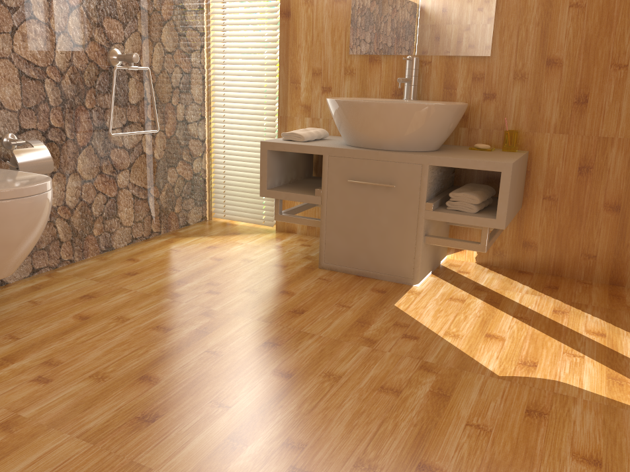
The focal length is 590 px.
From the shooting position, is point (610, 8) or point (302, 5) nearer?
point (610, 8)

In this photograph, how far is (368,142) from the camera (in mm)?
2557

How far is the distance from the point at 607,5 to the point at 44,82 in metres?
2.35

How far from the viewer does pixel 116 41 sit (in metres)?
2.70

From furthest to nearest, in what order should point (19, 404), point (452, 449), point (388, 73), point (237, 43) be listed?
1. point (237, 43)
2. point (388, 73)
3. point (19, 404)
4. point (452, 449)

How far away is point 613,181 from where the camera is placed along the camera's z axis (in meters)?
2.58

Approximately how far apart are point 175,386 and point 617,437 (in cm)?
118

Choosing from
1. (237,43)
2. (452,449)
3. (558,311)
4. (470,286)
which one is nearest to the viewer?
(452,449)

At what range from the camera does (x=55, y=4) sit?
7.80ft

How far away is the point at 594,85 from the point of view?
2.53 meters

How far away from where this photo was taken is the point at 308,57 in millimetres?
3083

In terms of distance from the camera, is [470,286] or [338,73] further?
[338,73]

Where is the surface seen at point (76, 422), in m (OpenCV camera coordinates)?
(-0.60, 0.47, 1.48)

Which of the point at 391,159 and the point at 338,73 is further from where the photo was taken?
the point at 338,73

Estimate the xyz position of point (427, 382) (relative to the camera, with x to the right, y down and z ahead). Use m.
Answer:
(0.33, 0.43, 1.75)

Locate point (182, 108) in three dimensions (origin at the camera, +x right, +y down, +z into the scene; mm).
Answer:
(-722, -700, 3193)

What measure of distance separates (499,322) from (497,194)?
819 millimetres

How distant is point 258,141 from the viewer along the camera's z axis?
3.32 metres

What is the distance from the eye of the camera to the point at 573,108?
2.59m

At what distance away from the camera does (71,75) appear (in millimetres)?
2499

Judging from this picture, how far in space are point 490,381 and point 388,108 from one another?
1.18 m

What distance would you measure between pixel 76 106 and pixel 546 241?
2215mm

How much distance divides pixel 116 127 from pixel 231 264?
85cm
